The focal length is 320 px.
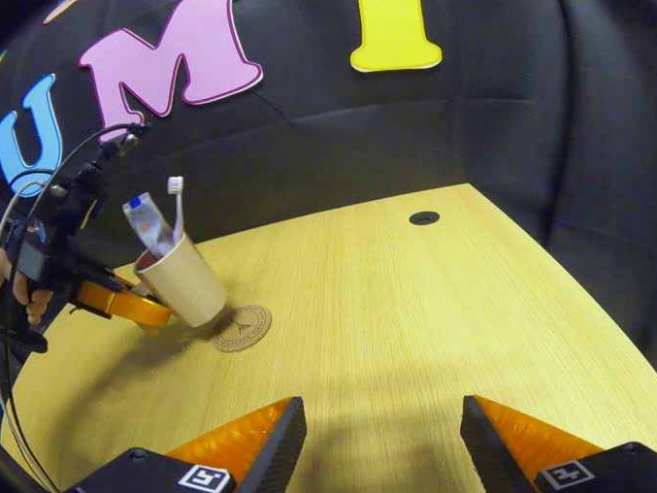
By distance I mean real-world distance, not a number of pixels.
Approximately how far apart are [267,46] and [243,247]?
17.31 inches

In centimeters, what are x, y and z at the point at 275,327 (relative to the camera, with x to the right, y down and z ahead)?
(-6.9, 11.4, 37.8)

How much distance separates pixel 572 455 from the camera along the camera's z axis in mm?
58

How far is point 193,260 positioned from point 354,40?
0.469 metres

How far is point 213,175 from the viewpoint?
23.45 inches

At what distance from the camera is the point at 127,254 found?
714 mm

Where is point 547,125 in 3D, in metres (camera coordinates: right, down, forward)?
(0.437, -0.298, 0.481)

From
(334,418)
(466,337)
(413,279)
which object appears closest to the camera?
(334,418)

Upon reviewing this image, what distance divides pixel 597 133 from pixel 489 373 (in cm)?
56.5

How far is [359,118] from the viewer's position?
0.526m

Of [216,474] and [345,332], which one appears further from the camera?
[345,332]

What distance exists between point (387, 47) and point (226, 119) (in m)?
0.322

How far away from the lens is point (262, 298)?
442 millimetres

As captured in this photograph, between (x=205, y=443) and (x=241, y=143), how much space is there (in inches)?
22.30

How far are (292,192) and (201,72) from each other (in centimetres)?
33.9

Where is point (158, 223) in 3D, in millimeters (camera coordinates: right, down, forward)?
(-192, -32, 313)

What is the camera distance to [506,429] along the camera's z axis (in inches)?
3.57

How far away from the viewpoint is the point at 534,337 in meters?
0.243

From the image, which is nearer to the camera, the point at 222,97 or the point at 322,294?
the point at 322,294

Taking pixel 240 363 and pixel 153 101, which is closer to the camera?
pixel 240 363

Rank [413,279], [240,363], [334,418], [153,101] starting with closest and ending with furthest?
1. [334,418]
2. [240,363]
3. [413,279]
4. [153,101]

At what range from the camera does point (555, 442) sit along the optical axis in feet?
0.232

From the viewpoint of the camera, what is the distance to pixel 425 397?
23.1cm
